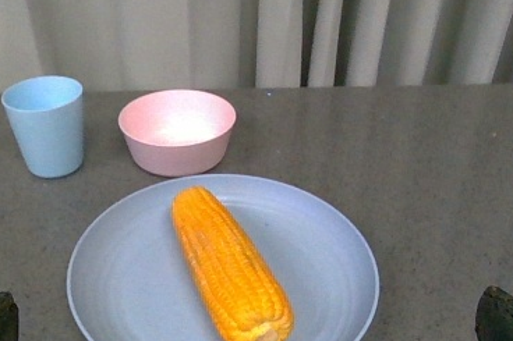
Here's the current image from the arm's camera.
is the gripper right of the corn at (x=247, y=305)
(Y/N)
N

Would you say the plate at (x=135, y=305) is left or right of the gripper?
left

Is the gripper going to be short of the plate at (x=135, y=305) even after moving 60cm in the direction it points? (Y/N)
N

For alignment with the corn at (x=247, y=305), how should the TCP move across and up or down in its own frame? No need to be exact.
right 1in / down 7in

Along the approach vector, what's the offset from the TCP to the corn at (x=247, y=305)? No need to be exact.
7in

